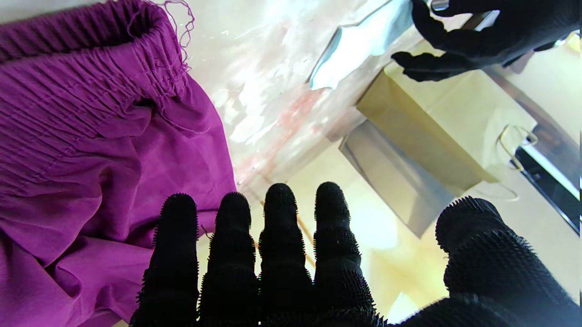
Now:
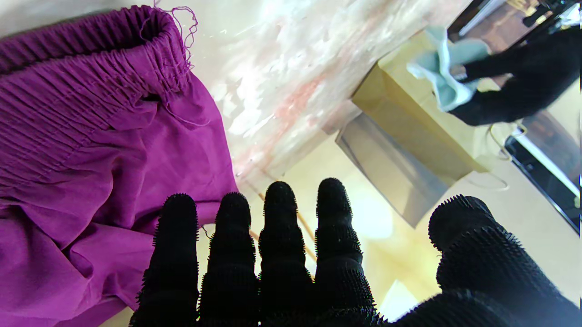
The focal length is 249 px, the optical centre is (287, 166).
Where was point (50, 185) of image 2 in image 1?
[29, 199]
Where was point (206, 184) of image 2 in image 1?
[206, 192]
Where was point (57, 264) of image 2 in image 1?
[39, 283]
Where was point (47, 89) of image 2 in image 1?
[20, 92]
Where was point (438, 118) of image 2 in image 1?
[446, 126]
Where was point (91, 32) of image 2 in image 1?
[71, 27]
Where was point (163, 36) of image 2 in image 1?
[154, 32]
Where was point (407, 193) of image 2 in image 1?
[412, 202]
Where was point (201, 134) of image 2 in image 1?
[200, 142]
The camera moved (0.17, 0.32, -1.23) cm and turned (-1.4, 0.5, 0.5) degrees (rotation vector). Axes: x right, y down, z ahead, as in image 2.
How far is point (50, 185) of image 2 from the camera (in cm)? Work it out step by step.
Same point in image 1: (29, 199)
Lens distortion: small
Without the rotation = (29, 199) rotated by (1.4, -0.5, -0.5) degrees = (26, 195)
Shift in x = 26 - 50 = -24 px
Pixels from centre = 26 - 287 = -261 px
Depth = (focal length * move right - pixels from centre * move ahead) / shift = (249 * 0.17 - (-261) * (-1.23)) / (-24) = (42.33 - 321.03) / (-24) = -278.7 / (-24) = 11.6 cm
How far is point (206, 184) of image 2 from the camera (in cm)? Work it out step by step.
Same point in image 1: (206, 192)
Lens distortion: small
Without the rotation = (206, 192) rotated by (1.4, -0.5, -0.5) degrees = (204, 187)
Shift in y = 187 - 184 = 3 px, too small to triangulate
Depth: about 29.3 cm
